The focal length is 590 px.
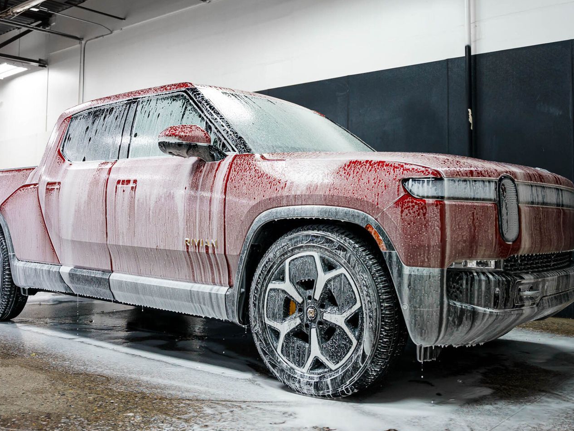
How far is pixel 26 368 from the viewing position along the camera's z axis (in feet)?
11.3

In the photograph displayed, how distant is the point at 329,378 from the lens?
2770mm

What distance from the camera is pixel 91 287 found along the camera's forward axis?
3.95 metres

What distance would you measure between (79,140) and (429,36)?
4692 millimetres

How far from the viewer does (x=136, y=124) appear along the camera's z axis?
12.9ft

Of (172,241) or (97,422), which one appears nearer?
(97,422)

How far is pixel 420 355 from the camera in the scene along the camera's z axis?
2.58 meters

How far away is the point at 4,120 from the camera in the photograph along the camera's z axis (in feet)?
53.5

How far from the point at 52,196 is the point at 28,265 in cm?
62

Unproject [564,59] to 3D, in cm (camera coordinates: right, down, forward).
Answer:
(294, -165, 611)

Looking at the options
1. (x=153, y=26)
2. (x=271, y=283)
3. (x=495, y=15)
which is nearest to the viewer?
(x=271, y=283)

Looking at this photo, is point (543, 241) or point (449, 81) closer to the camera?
point (543, 241)

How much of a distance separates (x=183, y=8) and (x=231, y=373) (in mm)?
8801

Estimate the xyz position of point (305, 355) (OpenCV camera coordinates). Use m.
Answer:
(0.09, 0.68, 2.87)

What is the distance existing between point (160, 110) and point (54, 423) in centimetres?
204

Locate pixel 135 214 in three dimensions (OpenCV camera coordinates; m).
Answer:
(-0.92, 0.00, 3.63)

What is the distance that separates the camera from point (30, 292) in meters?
4.75

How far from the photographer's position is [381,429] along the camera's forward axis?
240 centimetres

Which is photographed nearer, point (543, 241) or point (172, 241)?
point (543, 241)

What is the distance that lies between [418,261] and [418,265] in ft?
0.05

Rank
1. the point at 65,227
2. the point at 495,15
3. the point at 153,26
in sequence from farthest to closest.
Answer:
the point at 153,26 > the point at 495,15 > the point at 65,227

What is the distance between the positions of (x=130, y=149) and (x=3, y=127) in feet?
46.8

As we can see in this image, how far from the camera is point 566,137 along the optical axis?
6044mm
